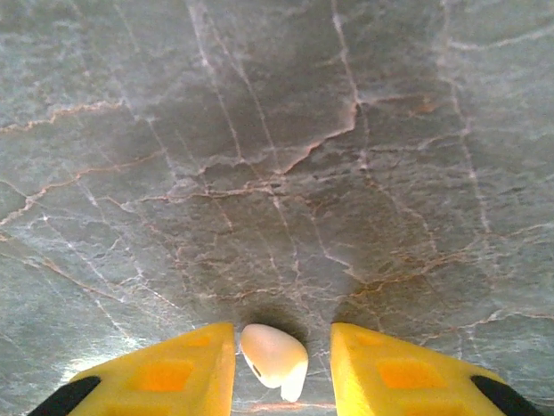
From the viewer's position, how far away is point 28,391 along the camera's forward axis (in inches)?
5.86

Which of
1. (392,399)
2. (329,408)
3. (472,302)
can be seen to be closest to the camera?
(392,399)

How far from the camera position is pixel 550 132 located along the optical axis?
0.05 metres

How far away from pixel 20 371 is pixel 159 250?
10.6 centimetres

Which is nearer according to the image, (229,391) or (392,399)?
(392,399)

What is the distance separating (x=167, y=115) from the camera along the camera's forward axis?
2.50 inches

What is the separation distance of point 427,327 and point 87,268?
3.50 inches

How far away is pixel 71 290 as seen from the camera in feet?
0.33

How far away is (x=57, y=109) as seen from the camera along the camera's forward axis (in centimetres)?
6.7

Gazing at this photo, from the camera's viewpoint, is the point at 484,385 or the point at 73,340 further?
the point at 73,340

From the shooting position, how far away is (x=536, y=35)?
0.154 feet

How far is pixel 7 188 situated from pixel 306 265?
0.07 meters

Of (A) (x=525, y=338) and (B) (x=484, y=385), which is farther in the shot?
(A) (x=525, y=338)

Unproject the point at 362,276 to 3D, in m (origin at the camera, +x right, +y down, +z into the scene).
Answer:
(0.019, 0.015, 0.078)

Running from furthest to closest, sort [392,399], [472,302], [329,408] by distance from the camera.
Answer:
[329,408], [472,302], [392,399]

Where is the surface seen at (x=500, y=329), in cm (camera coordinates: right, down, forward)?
(5.2, 2.9, 8.0)

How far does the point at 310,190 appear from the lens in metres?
0.07

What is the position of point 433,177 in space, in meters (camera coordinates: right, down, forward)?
(0.028, -0.005, 0.062)

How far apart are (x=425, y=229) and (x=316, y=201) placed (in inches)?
0.87

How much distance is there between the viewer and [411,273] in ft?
0.25

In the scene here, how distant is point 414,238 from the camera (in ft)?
0.23

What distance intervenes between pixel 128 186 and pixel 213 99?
0.03 meters
